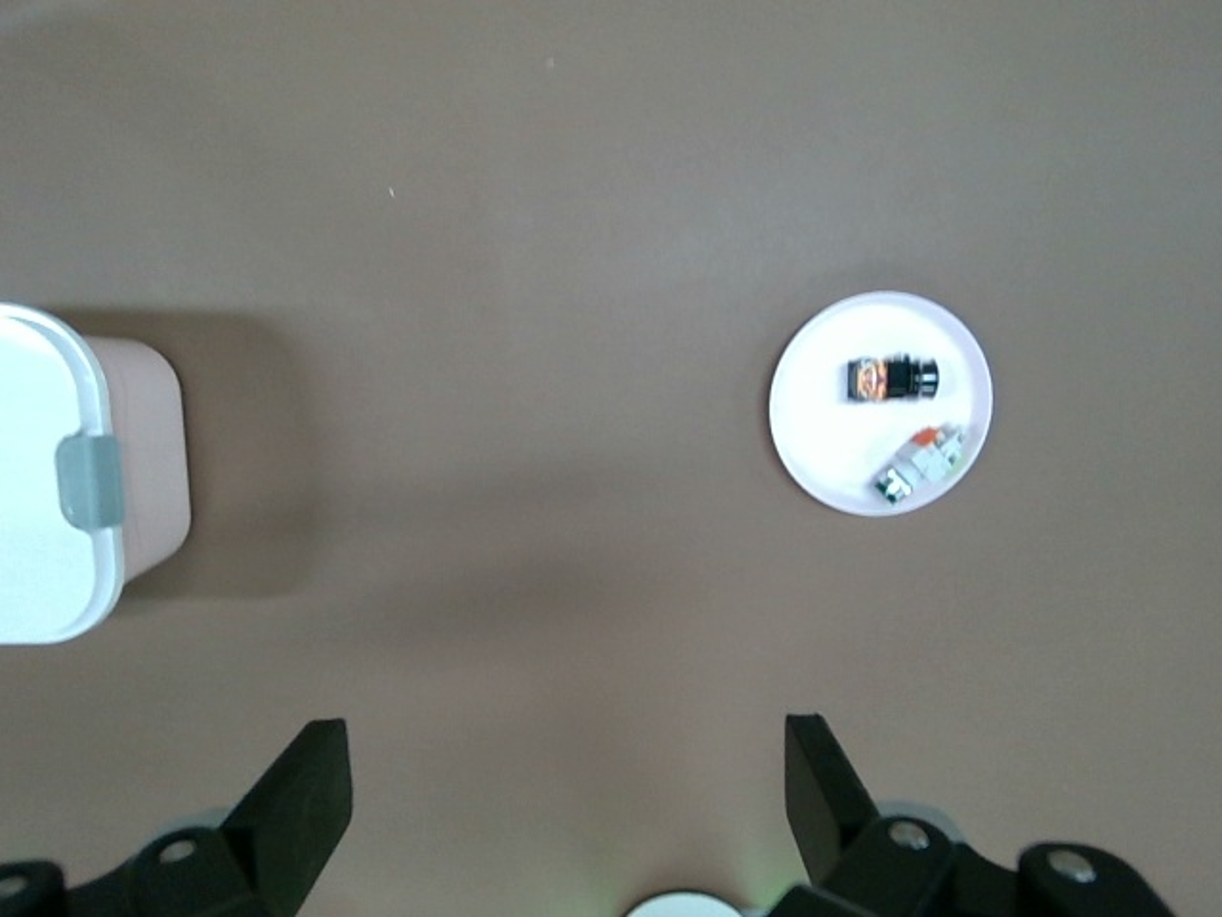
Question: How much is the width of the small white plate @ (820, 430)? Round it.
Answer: approx. 19 cm

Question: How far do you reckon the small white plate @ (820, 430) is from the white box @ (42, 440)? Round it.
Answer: approx. 58 cm

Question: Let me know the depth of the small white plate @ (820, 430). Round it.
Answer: approx. 63 cm

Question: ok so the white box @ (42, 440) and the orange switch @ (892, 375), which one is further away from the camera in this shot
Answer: the orange switch

